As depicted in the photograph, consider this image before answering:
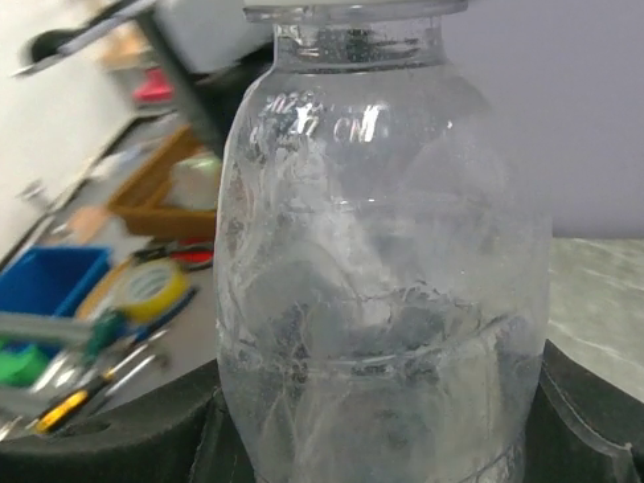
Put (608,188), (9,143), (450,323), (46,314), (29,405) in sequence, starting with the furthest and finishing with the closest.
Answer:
(9,143) → (46,314) → (29,405) → (608,188) → (450,323)

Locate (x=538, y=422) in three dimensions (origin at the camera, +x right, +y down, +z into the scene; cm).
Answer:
(3.5, 3.0, 8.9)

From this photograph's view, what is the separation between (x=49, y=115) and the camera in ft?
9.640

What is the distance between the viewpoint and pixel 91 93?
316.7 centimetres

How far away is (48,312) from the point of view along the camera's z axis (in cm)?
182.6

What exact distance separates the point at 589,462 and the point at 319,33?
6.9 cm

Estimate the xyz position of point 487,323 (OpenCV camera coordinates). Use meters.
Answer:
(0.025, 0.013, 0.084)

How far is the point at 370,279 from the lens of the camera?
0.080 m

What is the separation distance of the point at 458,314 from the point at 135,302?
846 millimetres

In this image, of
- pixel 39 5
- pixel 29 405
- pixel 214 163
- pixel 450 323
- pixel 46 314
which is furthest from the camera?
pixel 39 5

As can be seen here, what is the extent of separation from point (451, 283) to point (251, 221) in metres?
0.031

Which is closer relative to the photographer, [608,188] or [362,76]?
[362,76]

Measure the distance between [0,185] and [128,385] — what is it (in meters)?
2.224

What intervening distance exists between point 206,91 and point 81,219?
2.497m

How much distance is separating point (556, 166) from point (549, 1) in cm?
21.5

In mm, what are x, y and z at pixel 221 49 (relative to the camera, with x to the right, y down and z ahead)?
(-69, -136, 428)

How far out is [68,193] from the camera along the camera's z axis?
299.6 cm

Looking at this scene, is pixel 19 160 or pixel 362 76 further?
pixel 19 160

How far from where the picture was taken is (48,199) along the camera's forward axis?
2.898 meters

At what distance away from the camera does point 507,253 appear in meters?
0.086

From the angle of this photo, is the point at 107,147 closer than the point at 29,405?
No

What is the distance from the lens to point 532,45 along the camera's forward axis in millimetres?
619

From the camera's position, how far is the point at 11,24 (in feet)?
9.235
